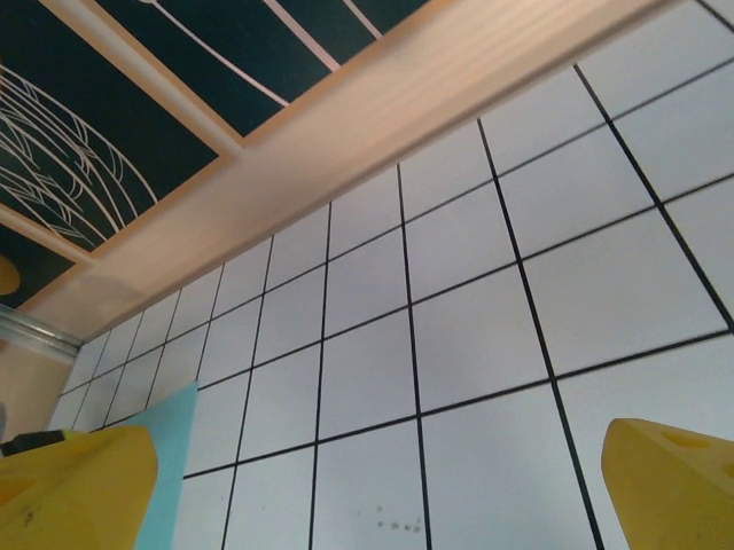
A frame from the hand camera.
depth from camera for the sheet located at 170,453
50 centimeters

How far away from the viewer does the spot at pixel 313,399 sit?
41 centimeters

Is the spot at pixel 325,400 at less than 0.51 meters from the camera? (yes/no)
yes

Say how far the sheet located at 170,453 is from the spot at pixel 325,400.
22 centimeters

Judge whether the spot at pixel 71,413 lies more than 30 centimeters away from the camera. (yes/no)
yes

